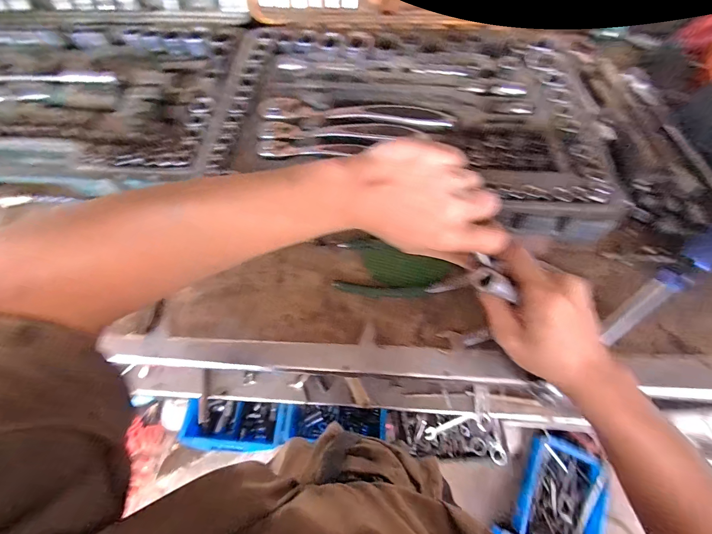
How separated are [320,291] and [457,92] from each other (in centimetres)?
34.7

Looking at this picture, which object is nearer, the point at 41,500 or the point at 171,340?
the point at 41,500

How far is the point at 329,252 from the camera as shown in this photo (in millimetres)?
388

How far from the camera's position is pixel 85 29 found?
1.752 feet

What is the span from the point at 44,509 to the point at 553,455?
145.2cm

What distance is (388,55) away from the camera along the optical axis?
49.5cm

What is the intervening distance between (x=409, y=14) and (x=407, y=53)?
0.278 ft

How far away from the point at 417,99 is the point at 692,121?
34.6 centimetres

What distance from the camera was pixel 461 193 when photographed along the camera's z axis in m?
0.24

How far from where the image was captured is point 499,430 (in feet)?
3.34

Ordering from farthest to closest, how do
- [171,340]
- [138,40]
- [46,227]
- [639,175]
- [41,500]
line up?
[138,40] → [639,175] → [171,340] → [46,227] → [41,500]

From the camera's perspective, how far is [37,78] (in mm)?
507

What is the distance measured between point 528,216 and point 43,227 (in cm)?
40.4

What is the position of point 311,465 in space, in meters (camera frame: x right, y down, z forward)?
(-0.065, 0.289, 0.470)

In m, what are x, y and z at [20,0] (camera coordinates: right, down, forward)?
(-0.595, -0.473, 0.572)

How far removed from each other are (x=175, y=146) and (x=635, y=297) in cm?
55.6

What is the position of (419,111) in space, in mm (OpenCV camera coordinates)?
(88, -215, 447)

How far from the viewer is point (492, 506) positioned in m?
1.19

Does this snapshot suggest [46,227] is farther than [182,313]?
No

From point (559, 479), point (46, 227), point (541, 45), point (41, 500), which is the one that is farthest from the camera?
point (559, 479)

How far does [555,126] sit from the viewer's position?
0.41 m

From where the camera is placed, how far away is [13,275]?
17.3 centimetres
